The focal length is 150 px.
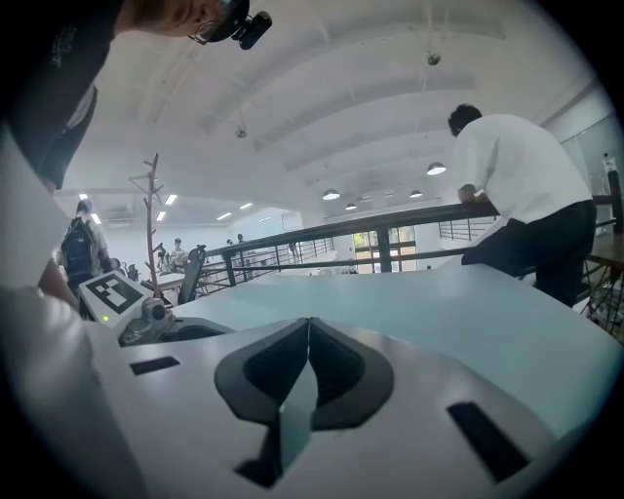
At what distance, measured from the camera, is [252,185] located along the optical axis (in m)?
3.929

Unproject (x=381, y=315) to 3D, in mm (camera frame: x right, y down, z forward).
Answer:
(170, 169, 313)

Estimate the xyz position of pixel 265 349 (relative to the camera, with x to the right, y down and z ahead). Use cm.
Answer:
(-2.3, 5.2, 6.3)

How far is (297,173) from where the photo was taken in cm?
490.6

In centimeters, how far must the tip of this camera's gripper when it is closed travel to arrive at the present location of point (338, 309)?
31.7

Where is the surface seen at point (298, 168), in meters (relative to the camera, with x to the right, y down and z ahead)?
(-0.391, -2.487, 4.416)

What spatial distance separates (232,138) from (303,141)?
6.088 ft

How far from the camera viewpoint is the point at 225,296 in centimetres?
61.1

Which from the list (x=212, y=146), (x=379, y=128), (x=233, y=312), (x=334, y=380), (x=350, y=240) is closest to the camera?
(x=334, y=380)

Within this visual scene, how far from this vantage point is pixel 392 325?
26.6 centimetres

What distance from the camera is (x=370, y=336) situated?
0.243 feet

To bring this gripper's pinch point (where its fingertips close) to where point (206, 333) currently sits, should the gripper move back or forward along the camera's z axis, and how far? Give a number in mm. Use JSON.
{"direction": "forward", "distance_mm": 35}

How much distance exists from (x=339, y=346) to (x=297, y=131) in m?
4.244

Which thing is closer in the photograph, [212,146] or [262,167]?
[212,146]

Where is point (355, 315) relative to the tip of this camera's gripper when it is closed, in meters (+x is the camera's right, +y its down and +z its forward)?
(0.118, 0.122, 0.231)

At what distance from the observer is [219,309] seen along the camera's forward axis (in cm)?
47.2

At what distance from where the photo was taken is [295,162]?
4.410m

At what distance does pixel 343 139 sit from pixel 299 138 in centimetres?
122.5

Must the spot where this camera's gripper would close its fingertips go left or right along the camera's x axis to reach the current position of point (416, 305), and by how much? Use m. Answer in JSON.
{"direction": "right", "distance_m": 0.275}

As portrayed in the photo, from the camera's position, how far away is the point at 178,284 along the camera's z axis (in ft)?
4.420

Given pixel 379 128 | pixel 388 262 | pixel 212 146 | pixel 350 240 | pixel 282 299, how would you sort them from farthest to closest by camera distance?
pixel 350 240
pixel 379 128
pixel 212 146
pixel 388 262
pixel 282 299

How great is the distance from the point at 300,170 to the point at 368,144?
2.302 m

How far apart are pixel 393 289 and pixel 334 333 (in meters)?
0.446

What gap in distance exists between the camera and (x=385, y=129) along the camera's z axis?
3.067 metres

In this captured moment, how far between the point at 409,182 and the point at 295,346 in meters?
7.061

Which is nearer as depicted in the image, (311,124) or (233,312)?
(233,312)
